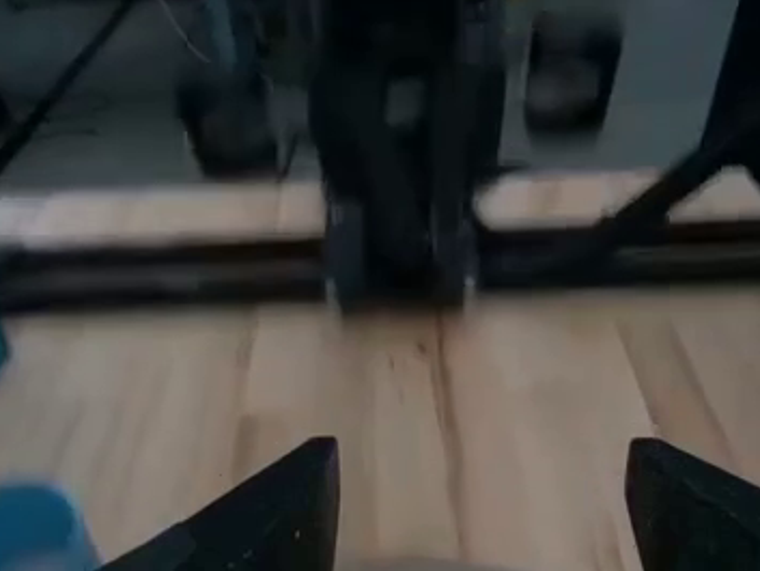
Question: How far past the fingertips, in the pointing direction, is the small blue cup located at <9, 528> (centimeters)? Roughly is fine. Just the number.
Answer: 17

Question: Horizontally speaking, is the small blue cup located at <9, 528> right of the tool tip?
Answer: No.

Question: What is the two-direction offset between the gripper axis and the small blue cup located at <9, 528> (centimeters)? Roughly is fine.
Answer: left: 20 and down: 13

